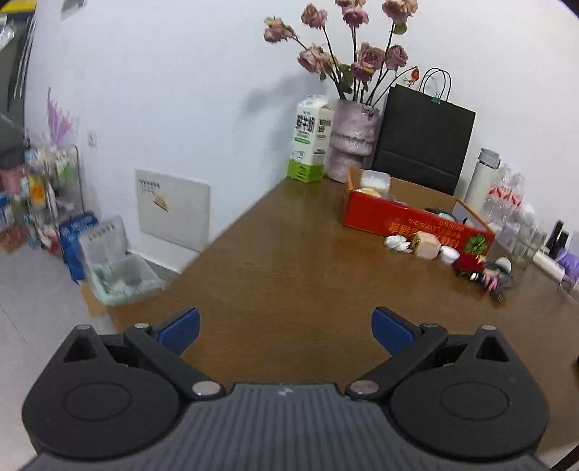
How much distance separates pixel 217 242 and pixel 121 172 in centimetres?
108.6

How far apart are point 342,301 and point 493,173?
24.71 inches

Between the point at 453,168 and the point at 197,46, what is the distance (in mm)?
971

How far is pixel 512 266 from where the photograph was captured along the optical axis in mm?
487

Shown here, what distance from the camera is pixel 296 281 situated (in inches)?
13.13

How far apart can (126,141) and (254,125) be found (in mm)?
667

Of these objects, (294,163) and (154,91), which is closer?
(294,163)

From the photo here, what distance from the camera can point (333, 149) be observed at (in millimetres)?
756

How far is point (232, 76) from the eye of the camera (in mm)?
807

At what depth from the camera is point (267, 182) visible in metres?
0.95

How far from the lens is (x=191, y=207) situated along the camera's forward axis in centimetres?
108.7

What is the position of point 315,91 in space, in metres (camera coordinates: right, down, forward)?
(0.094, -0.481, 0.766)

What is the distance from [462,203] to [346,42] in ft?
1.93

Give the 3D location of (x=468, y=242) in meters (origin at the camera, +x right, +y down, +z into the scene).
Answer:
(0.361, 0.000, 0.447)

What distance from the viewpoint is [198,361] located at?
212 mm

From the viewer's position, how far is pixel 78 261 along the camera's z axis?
1.11 m

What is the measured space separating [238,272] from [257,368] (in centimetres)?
13.9

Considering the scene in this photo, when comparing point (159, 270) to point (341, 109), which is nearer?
point (341, 109)

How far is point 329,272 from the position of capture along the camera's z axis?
1.185 ft

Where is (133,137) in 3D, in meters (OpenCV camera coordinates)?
(-0.694, -0.476, 1.021)

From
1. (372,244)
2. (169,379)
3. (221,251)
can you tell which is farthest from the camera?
(372,244)

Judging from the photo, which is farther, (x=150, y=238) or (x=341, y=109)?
(x=150, y=238)

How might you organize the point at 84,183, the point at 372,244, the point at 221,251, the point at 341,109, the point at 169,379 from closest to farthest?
the point at 169,379 → the point at 221,251 → the point at 372,244 → the point at 341,109 → the point at 84,183
